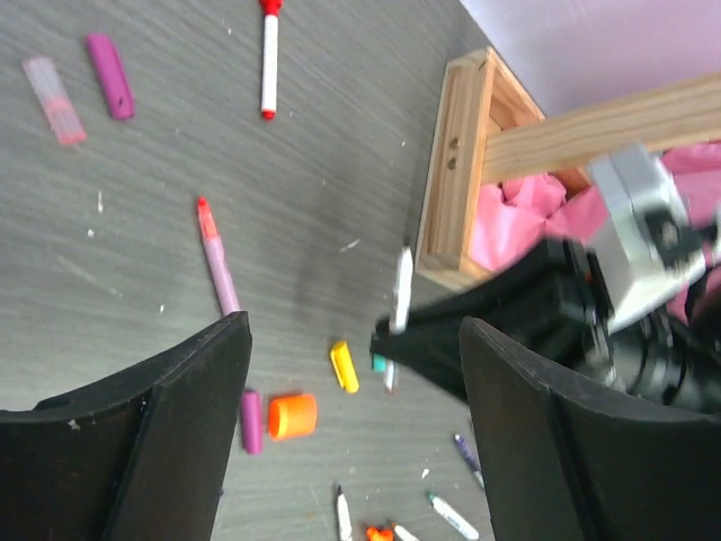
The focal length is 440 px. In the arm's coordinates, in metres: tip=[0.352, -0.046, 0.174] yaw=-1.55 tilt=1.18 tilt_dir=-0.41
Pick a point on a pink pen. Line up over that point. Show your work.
Pink pen: at (211, 239)
Going straight down, the gripper lands at: (165, 319)
Gap right in the picture ≈ 0.020 m
Gap up in the picture ≈ 0.050 m
Picture right, in the arm's axes = (cos(yaw), sin(yaw)) = (cos(-1.55), sin(-1.55)) = (0.021, -1.000)
Picture up, in the arm's axes = (-sin(yaw), cos(yaw)) = (1.000, 0.021)
Move = gap right × picture right + gap up × picture up = 0.020 × (0.021, -1.000) + 0.050 × (1.000, 0.021) = (0.050, -0.019) m
Target = tip + move = (0.352, -0.046) + (0.050, -0.019) = (0.402, -0.065) m
Distance to move = √(0.050² + (-0.019)²) = 0.053 m
Lined up before moving (within 0.02 m)? 0.053 ≥ 0.02, so no
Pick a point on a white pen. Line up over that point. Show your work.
White pen: at (442, 507)
Going straight down, the gripper lands at: (165, 319)
Gap right in the picture ≈ 0.288 m
Gap up in the picture ≈ -0.186 m
Picture right, in the arm's axes = (cos(yaw), sin(yaw)) = (cos(-1.55), sin(-1.55)) = (0.021, -1.000)
Picture up, in the arm's axes = (-sin(yaw), cos(yaw)) = (1.000, 0.021)
Move = gap right × picture right + gap up × picture up = 0.288 × (0.021, -1.000) + (-0.186) × (1.000, 0.021) = (-0.180, -0.292) m
Target = tip + move = (0.352, -0.046) + (-0.180, -0.292) = (0.172, -0.338) m
Distance to move = √((-0.180)² + (-0.292)²) = 0.343 m
Lined up before moving (within 0.02 m)? 0.343 ≥ 0.02, so no
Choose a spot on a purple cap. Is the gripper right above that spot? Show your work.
Purple cap: at (251, 408)
Going straight down, the gripper lands at: (165, 319)
Gap right in the picture ≈ 0.056 m
Gap up in the picture ≈ -0.056 m
Picture right, in the arm's axes = (cos(yaw), sin(yaw)) = (cos(-1.55), sin(-1.55)) = (0.021, -1.000)
Picture up, in the arm's axes = (-sin(yaw), cos(yaw)) = (1.000, 0.021)
Move = gap right × picture right + gap up × picture up = 0.056 × (0.021, -1.000) + (-0.056) × (1.000, 0.021) = (-0.055, -0.057) m
Target = tip + move = (0.352, -0.046) + (-0.055, -0.057) = (0.297, -0.103) m
Distance to move = √((-0.055)² + (-0.057)²) = 0.079 m
Lined up (within 0.02 m)? 0.079 ≥ 0.02, so no
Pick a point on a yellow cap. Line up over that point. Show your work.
Yellow cap: at (341, 361)
Going straight down, the gripper lands at: (165, 319)
Gap right in the picture ≈ 0.134 m
Gap up in the picture ≈ -0.030 m
Picture right, in the arm's axes = (cos(yaw), sin(yaw)) = (cos(-1.55), sin(-1.55)) = (0.021, -1.000)
Picture up, in the arm's axes = (-sin(yaw), cos(yaw)) = (1.000, 0.021)
Move = gap right × picture right + gap up × picture up = 0.134 × (0.021, -1.000) + (-0.030) × (1.000, 0.021) = (-0.027, -0.135) m
Target = tip + move = (0.352, -0.046) + (-0.027, -0.135) = (0.325, -0.181) m
Distance to move = √((-0.027)² + (-0.135)²) = 0.138 m
Lined up before moving (within 0.02 m)? 0.138 ≥ 0.02, so no
